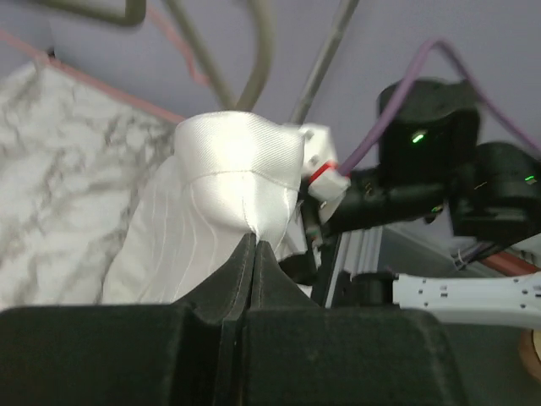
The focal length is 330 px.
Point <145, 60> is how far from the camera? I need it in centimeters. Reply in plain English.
The camera is separated from point <145, 60> by 68.5 centimeters.
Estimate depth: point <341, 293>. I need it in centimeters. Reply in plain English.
The estimated depth of point <341, 293> from the camera is 61.5 centimeters.
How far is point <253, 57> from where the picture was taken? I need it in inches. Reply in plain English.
In camera coordinates, point <253, 57> has a depth of 24.1 inches.
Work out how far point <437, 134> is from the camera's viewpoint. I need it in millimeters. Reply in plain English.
The depth of point <437, 134> is 233 millimeters.
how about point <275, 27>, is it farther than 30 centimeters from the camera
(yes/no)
yes
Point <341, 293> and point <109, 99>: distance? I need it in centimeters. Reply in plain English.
The estimated distance from point <109, 99> to point <341, 293> is 62.0 centimeters.
